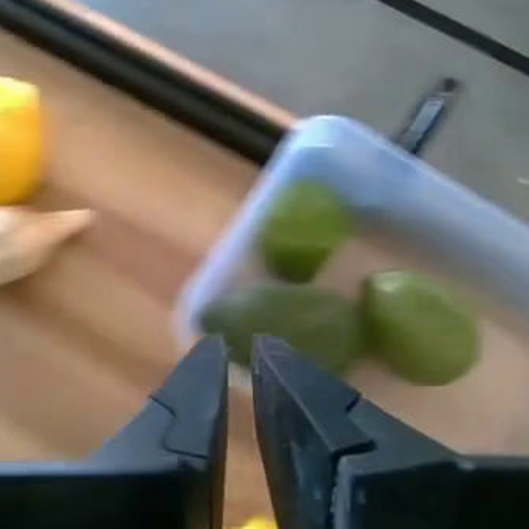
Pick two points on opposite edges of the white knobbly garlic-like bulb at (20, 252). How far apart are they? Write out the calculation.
Physical size: about 3.2 cm
Endpoints: (17, 208), (22, 277)
Size in the image = sqrt((22 - 17)^2 + (277 - 208)^2) = 69 px
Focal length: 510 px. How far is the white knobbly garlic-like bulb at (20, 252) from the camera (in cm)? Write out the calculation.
Distance from the camera = focal length * physical size / size in the image = 510 * 3.2 / 69 = 23.7 cm
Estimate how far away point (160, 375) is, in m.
0.25
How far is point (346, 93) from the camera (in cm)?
142.1
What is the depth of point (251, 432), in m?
0.24
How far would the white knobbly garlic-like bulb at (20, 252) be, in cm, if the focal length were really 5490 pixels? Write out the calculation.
Distance from the camera = focal length * physical size / size in the image = 5490 * 3.2 / 69 = 254.6 cm
